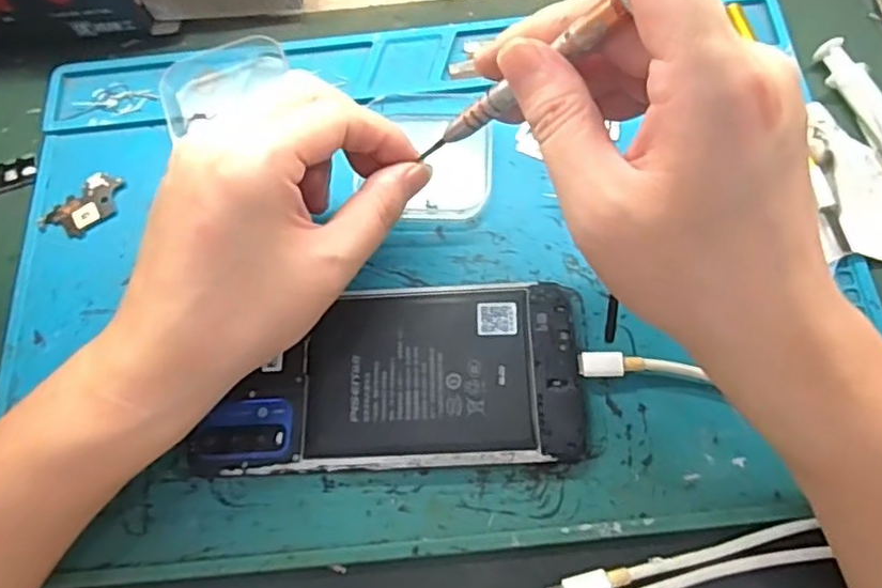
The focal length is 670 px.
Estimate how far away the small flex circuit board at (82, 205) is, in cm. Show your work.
Edges: (39, 225), (122, 179)
Actual size across the line of sight ≈ 4.6 cm
Size in pixels = √((122 - 39)² + (225 - 179)²) = 95 px
Distance = focal length × actual size / size in pixels = 670 × 4.6 / 95 = 32.4 cm
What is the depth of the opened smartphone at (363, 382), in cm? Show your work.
Edges: (189, 434), (587, 419)
Actual size across the line of sight ≈ 16.5 cm
Size in pixels = √((587 - 189)² + (434 - 419)²) = 398 px
Distance = focal length × actual size / size in pixels = 670 × 16.5 / 398 = 27.8 cm
